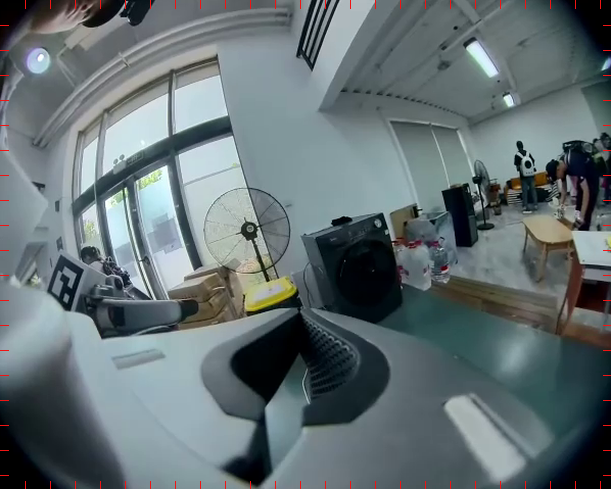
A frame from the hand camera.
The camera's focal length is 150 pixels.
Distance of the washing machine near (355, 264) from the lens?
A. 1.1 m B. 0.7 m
A
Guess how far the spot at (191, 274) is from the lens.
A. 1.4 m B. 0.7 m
A
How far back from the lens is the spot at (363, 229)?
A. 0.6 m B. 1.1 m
B
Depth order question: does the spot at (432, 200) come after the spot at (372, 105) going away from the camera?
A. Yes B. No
A
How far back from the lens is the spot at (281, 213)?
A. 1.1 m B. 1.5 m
B
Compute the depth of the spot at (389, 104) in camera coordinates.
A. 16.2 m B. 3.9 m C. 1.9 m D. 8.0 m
C
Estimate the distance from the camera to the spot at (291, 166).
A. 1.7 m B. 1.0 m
A
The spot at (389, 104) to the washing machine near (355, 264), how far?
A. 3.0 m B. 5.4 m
A
